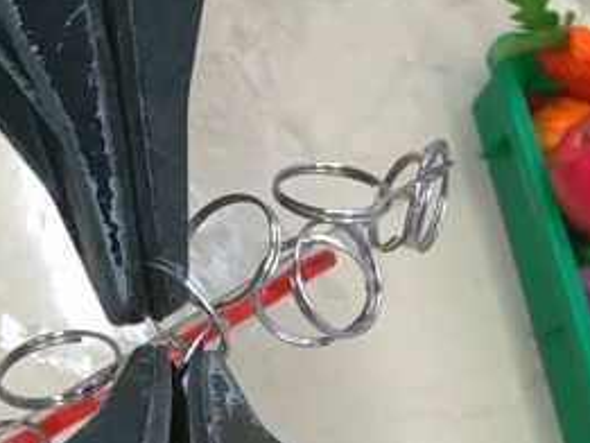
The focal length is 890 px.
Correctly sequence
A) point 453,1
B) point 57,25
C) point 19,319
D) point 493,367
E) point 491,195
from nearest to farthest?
point 57,25, point 19,319, point 493,367, point 491,195, point 453,1

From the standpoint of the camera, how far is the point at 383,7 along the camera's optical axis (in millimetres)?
646

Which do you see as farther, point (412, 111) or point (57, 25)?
point (412, 111)

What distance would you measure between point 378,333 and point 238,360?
8.9 cm

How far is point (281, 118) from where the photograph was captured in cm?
58.5

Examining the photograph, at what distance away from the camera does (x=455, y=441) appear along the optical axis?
0.53m

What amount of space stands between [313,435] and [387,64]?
0.865ft

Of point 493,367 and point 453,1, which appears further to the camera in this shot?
point 453,1

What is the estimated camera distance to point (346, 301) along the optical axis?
54.6 centimetres

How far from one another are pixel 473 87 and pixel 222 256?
228mm

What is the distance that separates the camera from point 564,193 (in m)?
0.53

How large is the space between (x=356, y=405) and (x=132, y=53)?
41.9 centimetres

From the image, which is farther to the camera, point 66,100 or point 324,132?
point 324,132

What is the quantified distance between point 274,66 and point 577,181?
0.678ft

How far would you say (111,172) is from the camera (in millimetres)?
136

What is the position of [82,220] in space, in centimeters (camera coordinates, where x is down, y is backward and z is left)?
(0.0, -14.4, 3.5)

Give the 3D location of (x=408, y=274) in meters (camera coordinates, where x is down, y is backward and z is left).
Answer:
(0.033, -0.566, -0.069)

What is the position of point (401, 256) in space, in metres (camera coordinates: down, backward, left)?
(0.022, -0.570, -0.065)

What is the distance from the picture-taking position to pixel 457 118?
626 mm

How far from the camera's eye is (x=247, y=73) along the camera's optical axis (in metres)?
0.59

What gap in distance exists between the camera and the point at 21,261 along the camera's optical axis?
49.7 centimetres

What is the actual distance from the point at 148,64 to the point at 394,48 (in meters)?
0.52

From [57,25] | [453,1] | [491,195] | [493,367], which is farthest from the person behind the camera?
[453,1]
